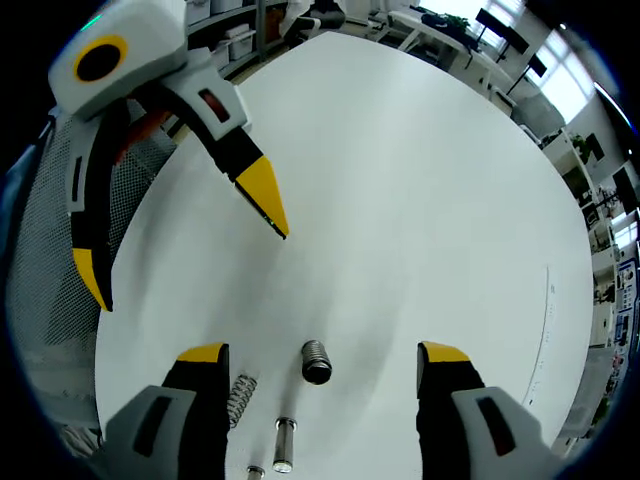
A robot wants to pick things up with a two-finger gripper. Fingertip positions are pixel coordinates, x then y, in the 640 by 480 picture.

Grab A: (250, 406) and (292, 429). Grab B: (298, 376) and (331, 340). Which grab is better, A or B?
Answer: B

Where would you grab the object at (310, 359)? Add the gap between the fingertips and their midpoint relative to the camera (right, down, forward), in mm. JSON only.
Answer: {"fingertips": [[285, 364], [342, 351]], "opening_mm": 38, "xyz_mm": [-6, 72, 124]}

